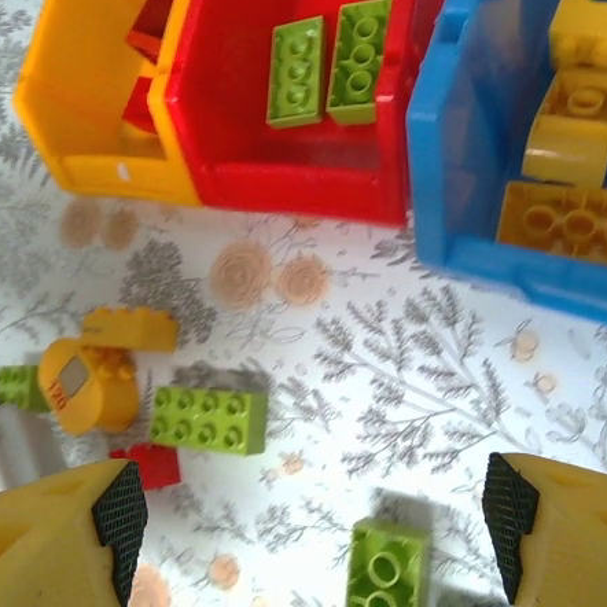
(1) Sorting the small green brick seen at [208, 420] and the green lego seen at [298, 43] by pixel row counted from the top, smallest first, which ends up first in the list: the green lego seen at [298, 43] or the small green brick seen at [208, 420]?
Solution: the green lego
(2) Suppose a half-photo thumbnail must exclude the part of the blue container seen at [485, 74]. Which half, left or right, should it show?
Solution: left
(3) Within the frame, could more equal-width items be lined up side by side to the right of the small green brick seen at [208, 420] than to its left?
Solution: yes
